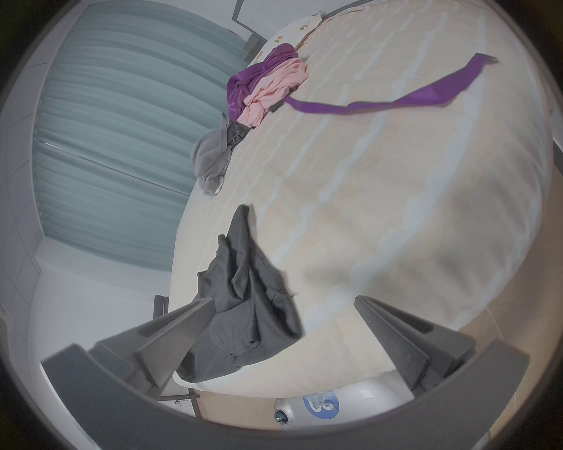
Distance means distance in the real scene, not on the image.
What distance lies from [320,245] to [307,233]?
20mm

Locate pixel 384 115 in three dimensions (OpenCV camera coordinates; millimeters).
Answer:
(100, -106, 109)

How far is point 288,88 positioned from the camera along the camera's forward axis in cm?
26.8

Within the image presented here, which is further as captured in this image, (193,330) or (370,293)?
(370,293)

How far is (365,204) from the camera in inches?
4.32

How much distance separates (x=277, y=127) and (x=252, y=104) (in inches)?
5.93

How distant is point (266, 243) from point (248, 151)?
0.27 m

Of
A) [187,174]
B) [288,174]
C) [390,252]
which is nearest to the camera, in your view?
[390,252]

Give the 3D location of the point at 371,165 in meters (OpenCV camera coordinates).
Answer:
(0.077, -0.051, 0.113)

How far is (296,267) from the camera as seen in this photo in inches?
5.72

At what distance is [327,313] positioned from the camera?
0.354 ft

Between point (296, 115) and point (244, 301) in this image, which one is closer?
point (244, 301)

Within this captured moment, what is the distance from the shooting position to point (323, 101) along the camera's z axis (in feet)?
0.60

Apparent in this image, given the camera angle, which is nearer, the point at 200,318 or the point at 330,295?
the point at 200,318

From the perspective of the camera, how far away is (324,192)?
145 mm

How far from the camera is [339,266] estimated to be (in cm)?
11.3

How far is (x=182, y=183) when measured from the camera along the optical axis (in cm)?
148.2

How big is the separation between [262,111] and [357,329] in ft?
1.51

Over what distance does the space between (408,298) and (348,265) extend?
48mm

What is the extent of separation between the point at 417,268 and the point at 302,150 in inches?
7.20

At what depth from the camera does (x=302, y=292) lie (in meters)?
0.13

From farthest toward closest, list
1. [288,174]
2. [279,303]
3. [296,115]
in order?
[296,115], [288,174], [279,303]

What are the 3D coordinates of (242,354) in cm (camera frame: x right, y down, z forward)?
(-4.9, 16.4, 15.4)
